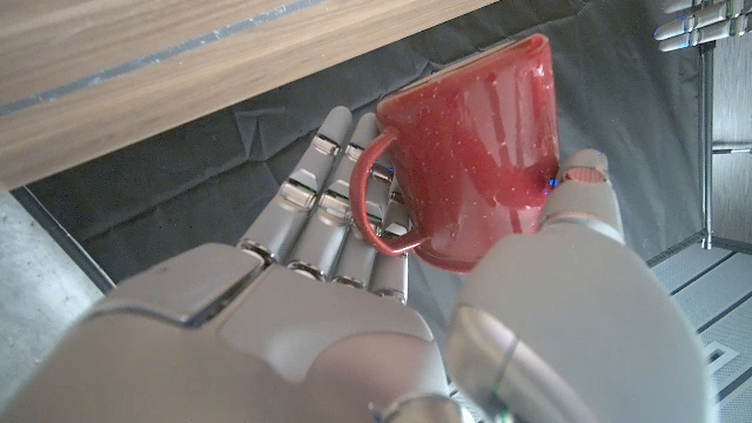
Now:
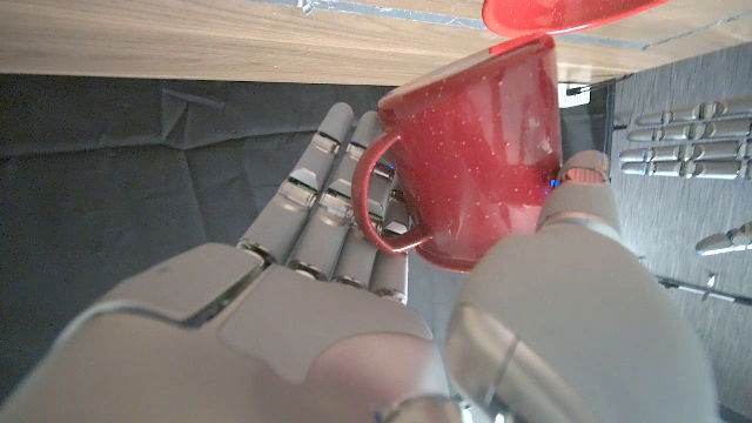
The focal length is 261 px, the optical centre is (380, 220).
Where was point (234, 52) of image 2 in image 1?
[290, 58]
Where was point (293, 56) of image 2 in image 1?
[339, 40]
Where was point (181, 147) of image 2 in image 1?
[263, 158]
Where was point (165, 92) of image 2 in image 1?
[238, 115]
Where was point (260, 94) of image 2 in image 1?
[311, 87]
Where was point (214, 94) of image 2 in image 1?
[275, 102]
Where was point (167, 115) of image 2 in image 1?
[245, 134]
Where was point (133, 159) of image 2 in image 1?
[232, 180]
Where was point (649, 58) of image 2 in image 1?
out of view
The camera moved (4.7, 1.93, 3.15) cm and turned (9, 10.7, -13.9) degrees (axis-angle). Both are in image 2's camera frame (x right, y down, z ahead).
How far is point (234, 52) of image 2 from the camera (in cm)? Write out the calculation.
In image 1: (290, 58)
Lens distortion: small, but non-square pixels can throw off triangulation
Depth ≈ 36.0 cm
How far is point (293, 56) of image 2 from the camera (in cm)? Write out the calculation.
In image 1: (339, 40)
Lens distortion: small, but non-square pixels can throw off triangulation
Depth ≈ 39.2 cm
